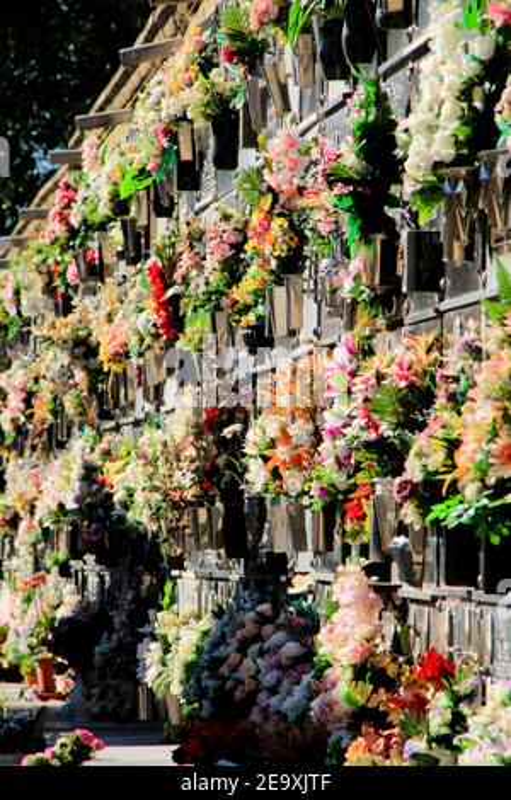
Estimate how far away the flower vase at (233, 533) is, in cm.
1145.3
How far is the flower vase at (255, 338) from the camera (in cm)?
1104.7
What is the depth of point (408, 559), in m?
8.422
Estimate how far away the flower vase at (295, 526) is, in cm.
1010.2
